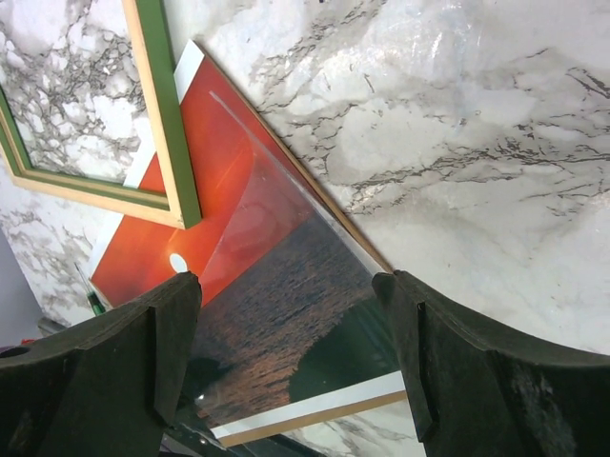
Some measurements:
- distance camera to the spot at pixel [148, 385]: 99 millimetres
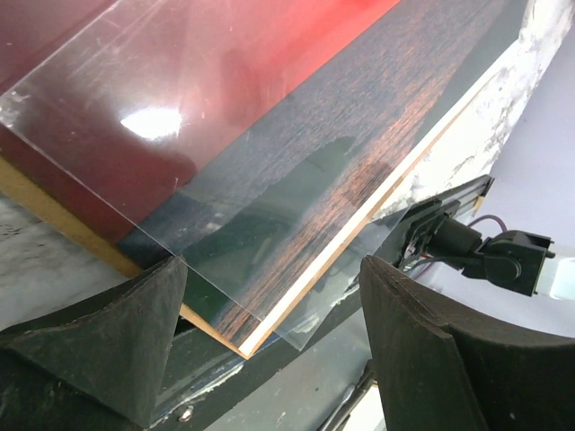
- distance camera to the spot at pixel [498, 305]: 755 millimetres
